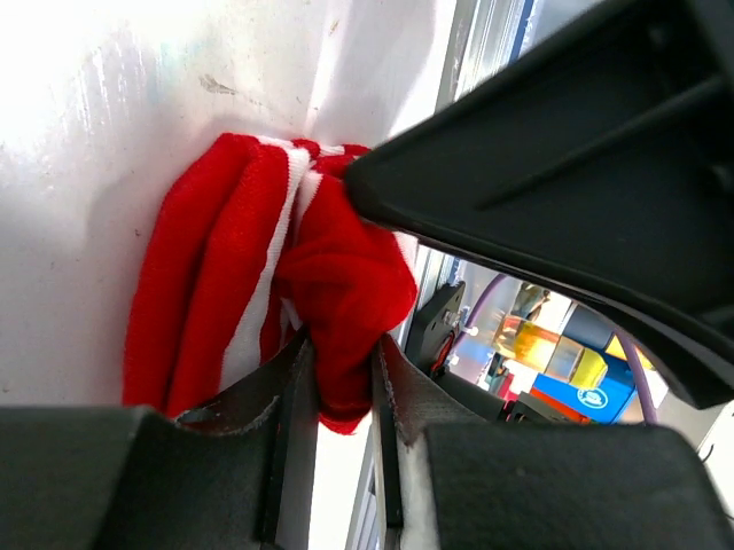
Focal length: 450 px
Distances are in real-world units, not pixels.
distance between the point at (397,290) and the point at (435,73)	10.0 cm
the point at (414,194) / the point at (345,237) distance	2.0 cm
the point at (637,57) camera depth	9.3 cm
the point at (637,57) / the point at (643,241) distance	3.9 cm
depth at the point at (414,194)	10.8 cm
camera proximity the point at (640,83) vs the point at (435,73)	The point at (640,83)
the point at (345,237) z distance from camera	11.1 cm
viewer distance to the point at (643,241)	9.2 cm
